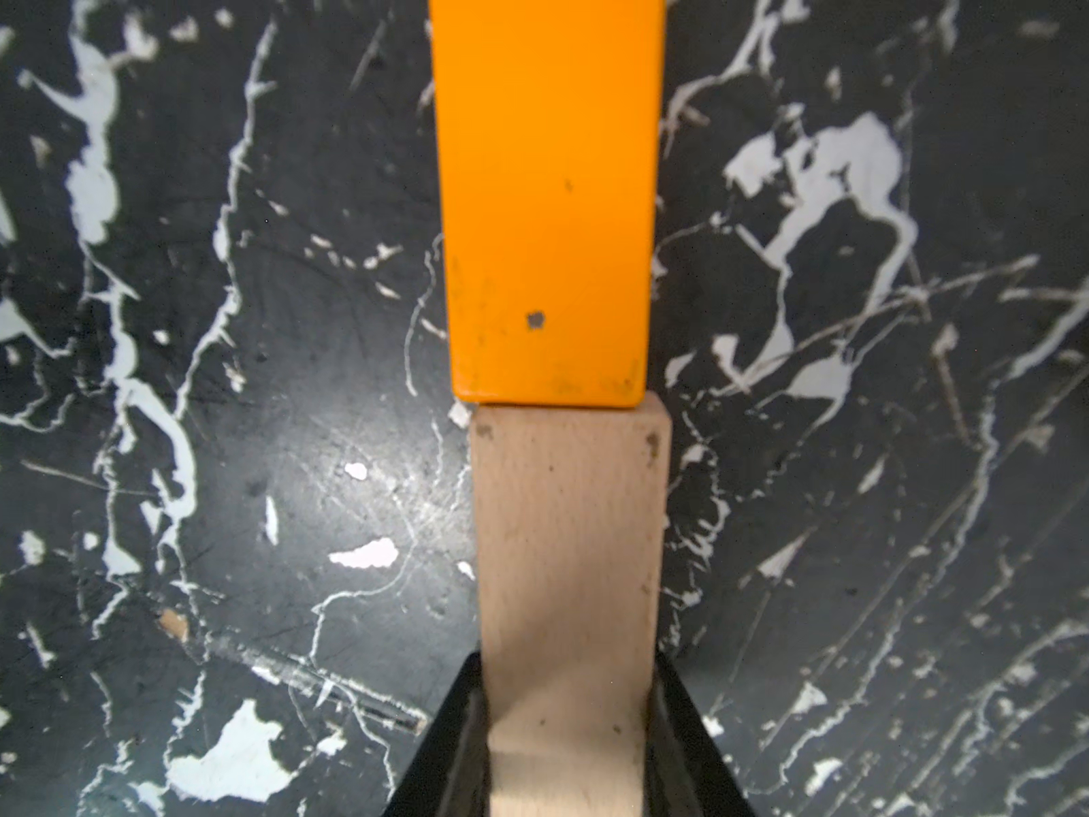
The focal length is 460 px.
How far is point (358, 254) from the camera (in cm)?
7.8
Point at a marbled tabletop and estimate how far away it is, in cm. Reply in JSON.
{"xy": [220, 425], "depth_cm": 8.9}
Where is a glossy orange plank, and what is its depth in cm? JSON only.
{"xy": [546, 206], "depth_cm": 5.8}
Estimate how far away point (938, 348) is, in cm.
7.4
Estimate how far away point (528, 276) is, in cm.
6.0
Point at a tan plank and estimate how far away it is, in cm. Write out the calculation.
Location: (565, 538)
Edges: (479, 614), (657, 605)
Apparent size = sqrt((657 - 479)**2 + (614 - 605)**2) = 178 px
True size ~ 2.8 cm
Distance from the camera = focal length * true size / apparent size = 460 * 2.8 / 178 = 7.2 cm
